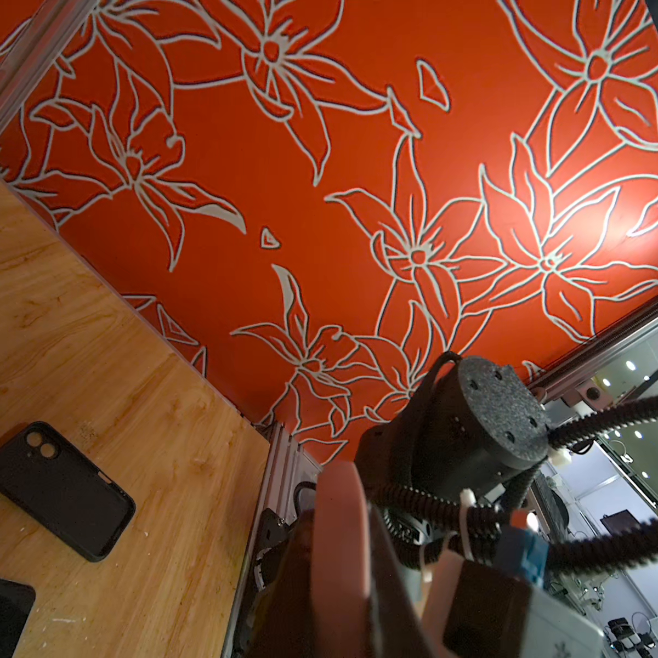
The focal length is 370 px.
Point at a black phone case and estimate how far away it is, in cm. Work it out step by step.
Pixel: (61, 489)
Endpoints: (5, 443), (120, 534)
Apparent size = sqrt((120 - 5)**2 + (534 - 443)**2) = 147 px
Real size ~ 15.2 cm
Distance from the camera = focal length * real size / apparent size = 370 * 15.2 / 147 = 38.3 cm
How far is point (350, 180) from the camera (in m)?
0.657
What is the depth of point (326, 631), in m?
0.060
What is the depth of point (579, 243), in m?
0.688
